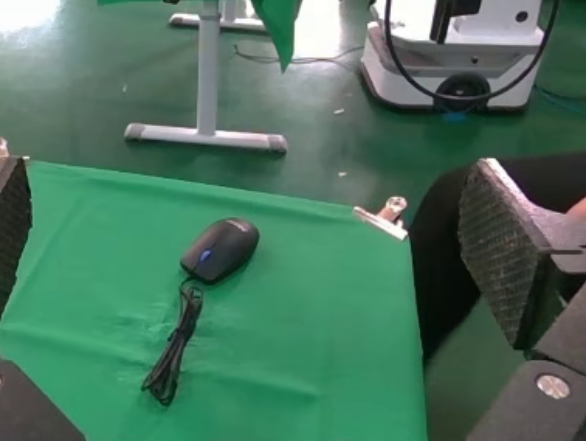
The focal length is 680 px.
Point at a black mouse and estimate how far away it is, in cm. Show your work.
Pixel: (224, 246)
Edge pixels: (195, 276), (249, 223)
Span in the image = √((249 − 195)² + (276 − 223)²) = 76 px
Physical span ≈ 8.6 cm
Distance from the camera = focal length × physical span ÷ span in the image = 680 × 8.6 ÷ 76 = 76.9 cm
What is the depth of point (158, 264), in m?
0.76
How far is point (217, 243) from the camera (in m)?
0.74
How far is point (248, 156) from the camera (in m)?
2.07
